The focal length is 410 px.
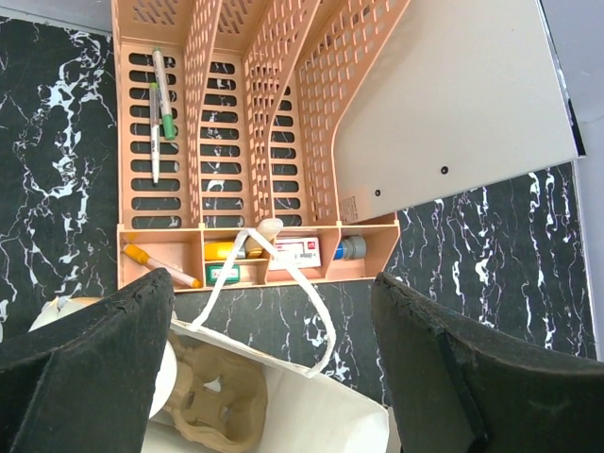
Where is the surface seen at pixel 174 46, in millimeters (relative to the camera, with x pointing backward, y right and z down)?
(-524, -168, -235)

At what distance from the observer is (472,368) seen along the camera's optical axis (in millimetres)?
76

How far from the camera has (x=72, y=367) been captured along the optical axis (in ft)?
0.243

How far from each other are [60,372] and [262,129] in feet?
1.423

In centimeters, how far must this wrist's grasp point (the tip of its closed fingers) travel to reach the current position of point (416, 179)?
32.3

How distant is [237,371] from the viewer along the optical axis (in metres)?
0.472

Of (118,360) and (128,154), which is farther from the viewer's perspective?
(128,154)

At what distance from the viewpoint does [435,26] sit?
411 mm

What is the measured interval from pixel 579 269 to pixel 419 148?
51.7 cm

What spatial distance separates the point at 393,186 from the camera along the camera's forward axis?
46.2 cm

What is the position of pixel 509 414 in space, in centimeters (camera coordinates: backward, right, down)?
(-6.4, 3.2, 2.9)

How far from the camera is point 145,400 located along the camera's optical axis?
117mm

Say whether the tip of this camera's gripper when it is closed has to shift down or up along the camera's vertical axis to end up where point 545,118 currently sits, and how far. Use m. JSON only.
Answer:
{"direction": "up", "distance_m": 0.106}

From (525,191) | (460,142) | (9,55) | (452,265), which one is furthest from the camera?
(525,191)

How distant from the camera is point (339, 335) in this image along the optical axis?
0.554 metres

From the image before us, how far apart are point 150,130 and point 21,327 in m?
0.265

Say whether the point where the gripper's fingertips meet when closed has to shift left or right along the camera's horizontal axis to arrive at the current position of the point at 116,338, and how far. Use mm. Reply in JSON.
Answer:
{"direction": "left", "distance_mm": 33}

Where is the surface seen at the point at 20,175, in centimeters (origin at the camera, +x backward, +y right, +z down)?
(-44.0, -31.9, -5.8)

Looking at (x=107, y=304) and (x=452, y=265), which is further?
(x=452, y=265)

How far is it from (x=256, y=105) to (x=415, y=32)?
0.198 metres

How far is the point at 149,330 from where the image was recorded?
121 mm

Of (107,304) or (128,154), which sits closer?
(107,304)

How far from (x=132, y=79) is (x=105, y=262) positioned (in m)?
0.235

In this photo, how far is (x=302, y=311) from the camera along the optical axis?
0.540 meters

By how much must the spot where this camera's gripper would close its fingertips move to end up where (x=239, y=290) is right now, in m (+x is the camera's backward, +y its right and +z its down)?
(-0.364, -0.068, 0.061)

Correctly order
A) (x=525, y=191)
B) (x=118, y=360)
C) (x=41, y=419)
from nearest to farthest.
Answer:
1. (x=41, y=419)
2. (x=118, y=360)
3. (x=525, y=191)

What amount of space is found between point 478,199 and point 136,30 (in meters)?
0.570
